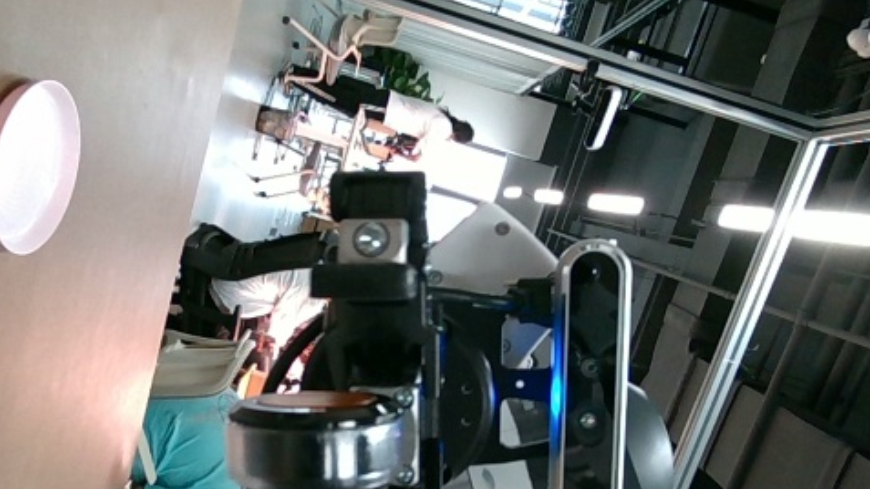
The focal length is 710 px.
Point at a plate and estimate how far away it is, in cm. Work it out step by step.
Position in the image: (30, 152)
Edge pixels: (11, 251), (45, 81)
Apparent size = √((45 - 11)² + (251 - 81)²) = 173 px
Real size ≈ 17.5 cm
Distance from the camera = focal length × real size / apparent size = 710 × 17.5 / 173 = 71.8 cm
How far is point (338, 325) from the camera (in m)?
0.183
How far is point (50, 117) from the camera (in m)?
0.735
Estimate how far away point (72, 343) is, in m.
0.986
